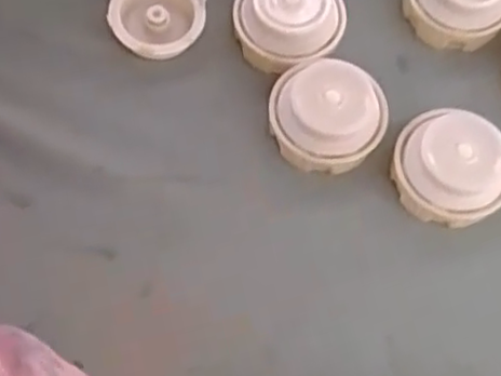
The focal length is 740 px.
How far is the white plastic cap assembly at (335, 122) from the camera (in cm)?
40.3
